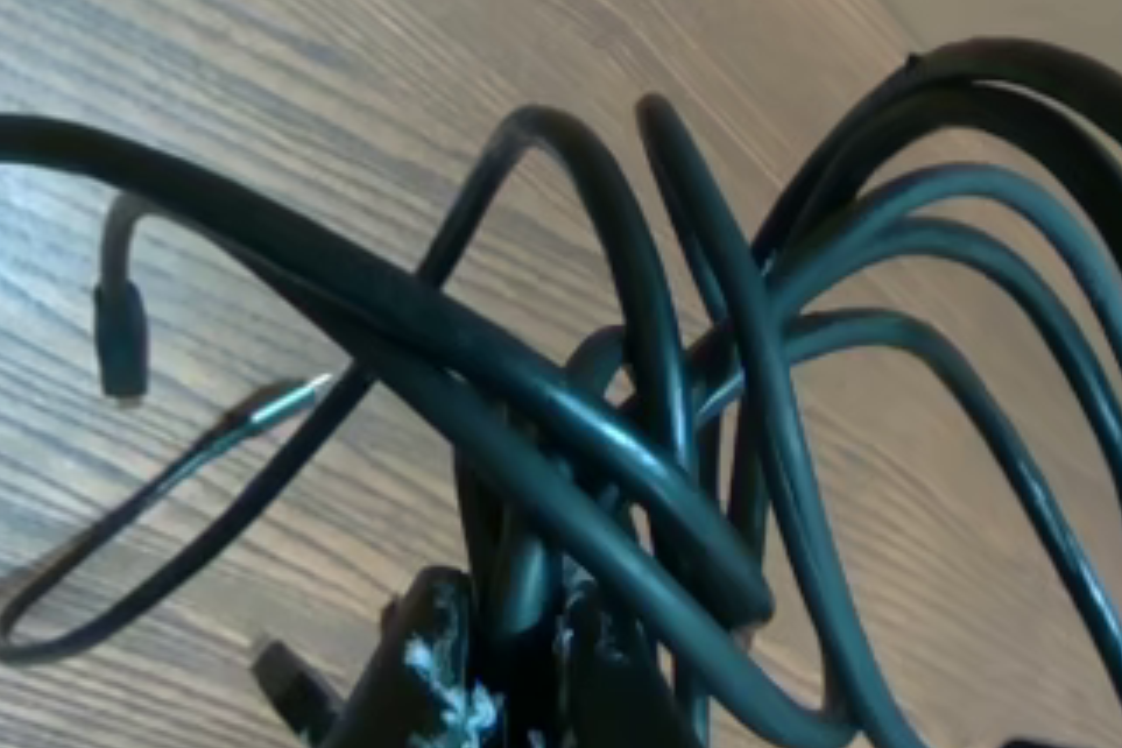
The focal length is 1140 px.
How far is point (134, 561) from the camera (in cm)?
33.0
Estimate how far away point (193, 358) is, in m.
0.35
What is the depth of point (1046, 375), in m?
0.76
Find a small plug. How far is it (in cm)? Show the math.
Pixel: (124, 323)
Endpoints: (122, 281), (122, 400)
Apparent size = 400 − 281 = 119 px
Actual size ≈ 3.5 cm
Distance = focal length × actual size / apparent size = 1140 × 3.5 / 119 = 33.5 cm
